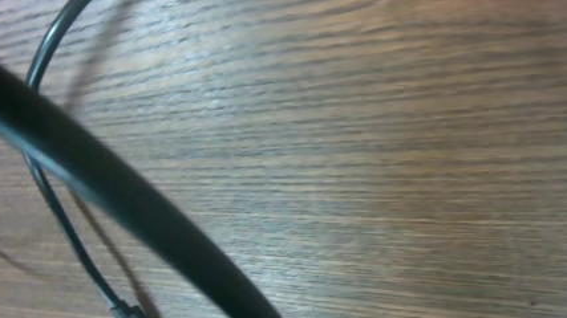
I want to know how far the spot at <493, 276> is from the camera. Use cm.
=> 10.2 cm.
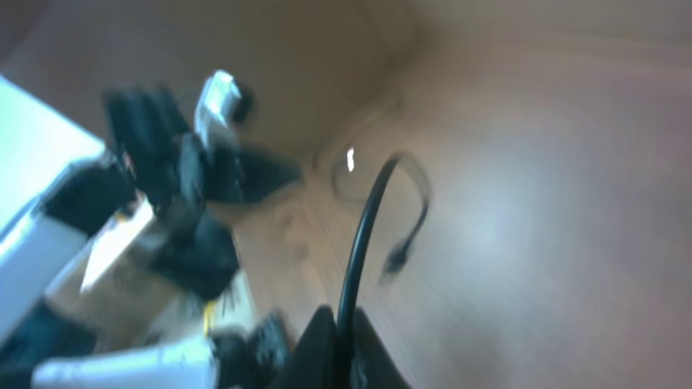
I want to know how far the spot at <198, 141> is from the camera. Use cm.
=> 33.1 cm.
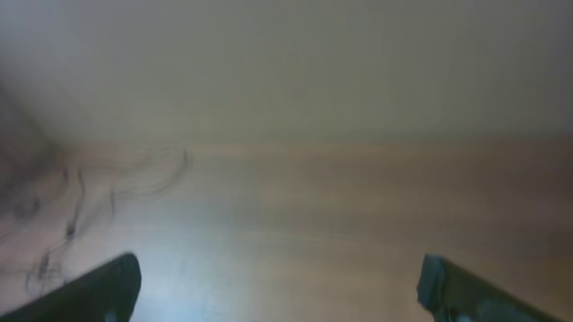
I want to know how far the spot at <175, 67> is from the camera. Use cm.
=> 62.0 cm.
